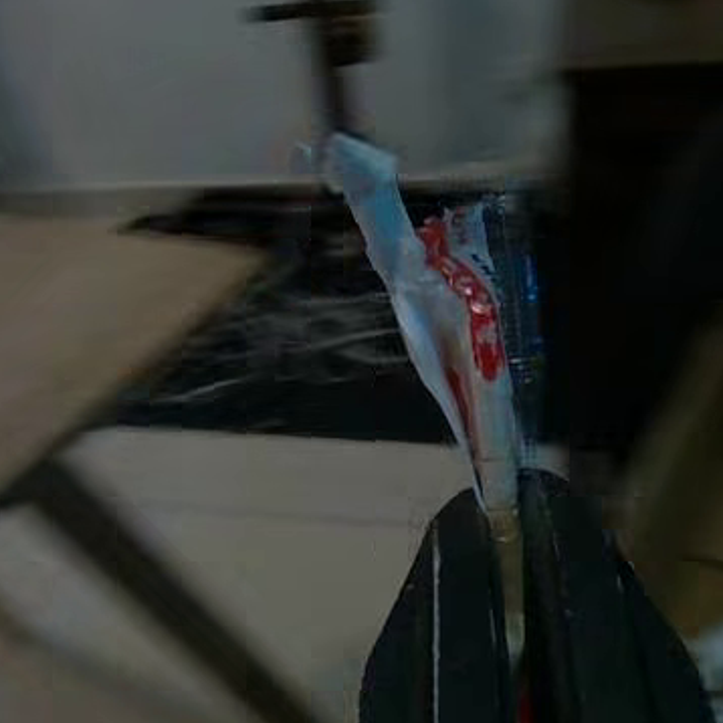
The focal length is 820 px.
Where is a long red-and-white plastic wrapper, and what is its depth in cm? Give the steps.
Location: (437, 273)
Edge pixels: (405, 337), (496, 294)
Span in pixels = √((496 - 405)² + (337 - 294)²) = 101 px
Actual span ≈ 1.4 cm
Depth = focal length · actual span / span in pixels = 820 · 1.4 / 101 = 11.4 cm
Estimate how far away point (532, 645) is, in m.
0.08
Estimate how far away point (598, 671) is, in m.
0.07
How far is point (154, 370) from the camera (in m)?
0.47
